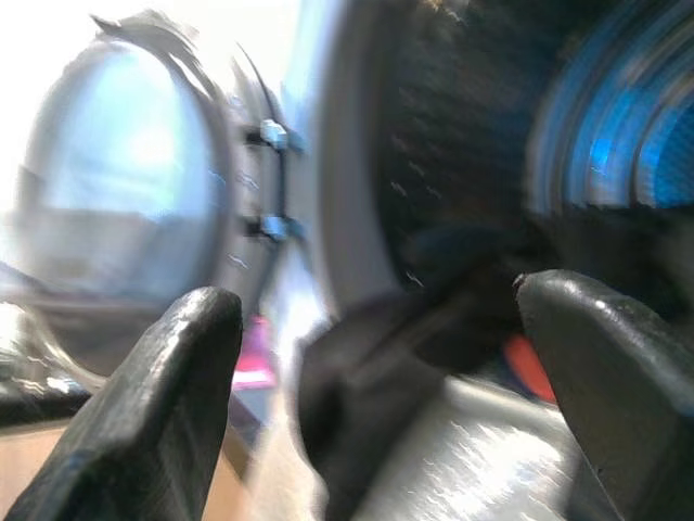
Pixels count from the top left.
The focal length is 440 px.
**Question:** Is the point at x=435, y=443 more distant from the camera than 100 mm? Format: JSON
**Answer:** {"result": true}

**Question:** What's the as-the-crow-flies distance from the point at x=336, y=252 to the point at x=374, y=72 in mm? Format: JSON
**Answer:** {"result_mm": 150}

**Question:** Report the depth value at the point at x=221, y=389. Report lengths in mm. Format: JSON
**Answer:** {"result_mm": 82}

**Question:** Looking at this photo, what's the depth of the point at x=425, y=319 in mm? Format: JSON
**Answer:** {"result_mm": 288}

